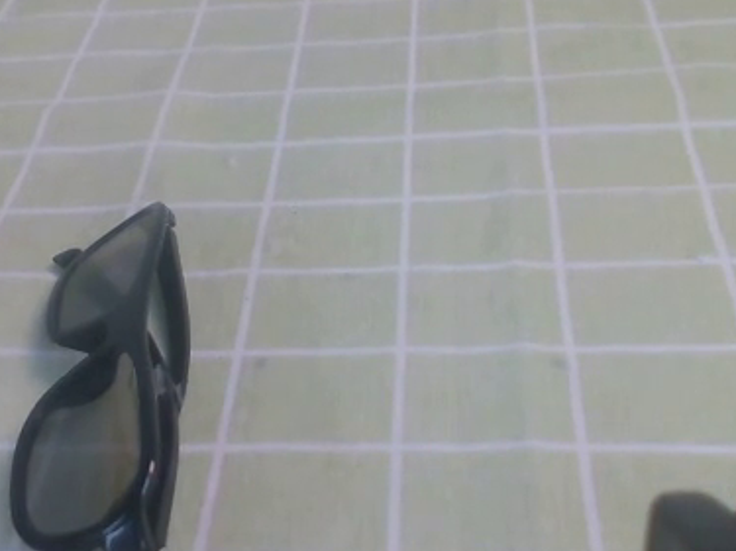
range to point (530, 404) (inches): 13
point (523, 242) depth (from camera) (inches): 15
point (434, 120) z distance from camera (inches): 18
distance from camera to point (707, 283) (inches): 14
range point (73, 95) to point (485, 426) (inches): 10
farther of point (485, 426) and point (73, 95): point (73, 95)
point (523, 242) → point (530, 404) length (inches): 3
